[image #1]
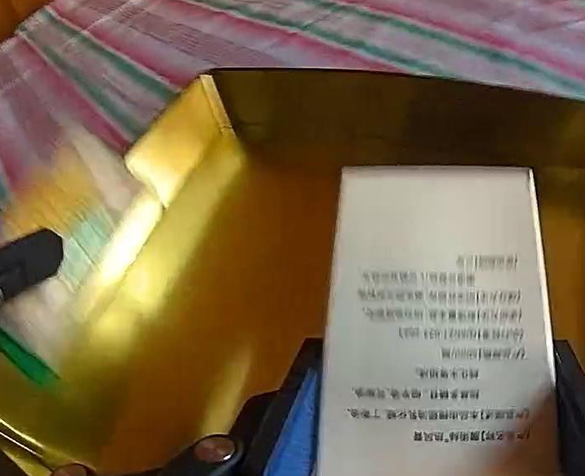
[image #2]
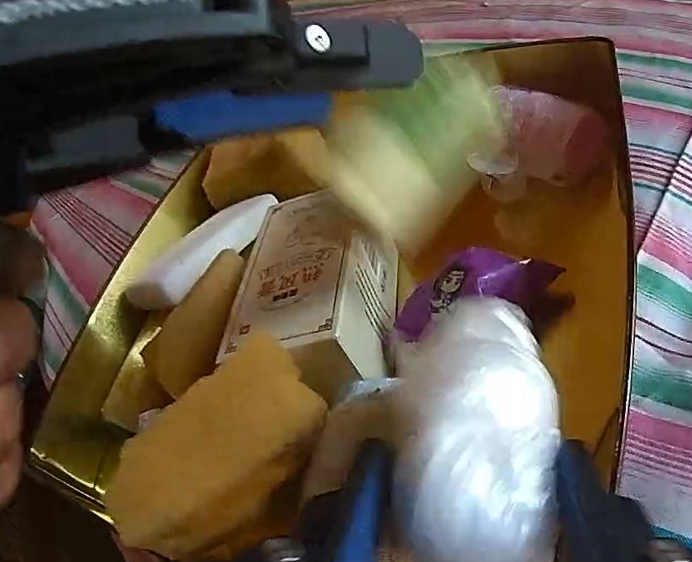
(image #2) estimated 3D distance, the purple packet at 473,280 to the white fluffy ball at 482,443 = 9 centimeters
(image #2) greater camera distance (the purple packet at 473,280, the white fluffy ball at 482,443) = the purple packet
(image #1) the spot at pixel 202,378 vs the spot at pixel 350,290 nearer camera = the spot at pixel 350,290
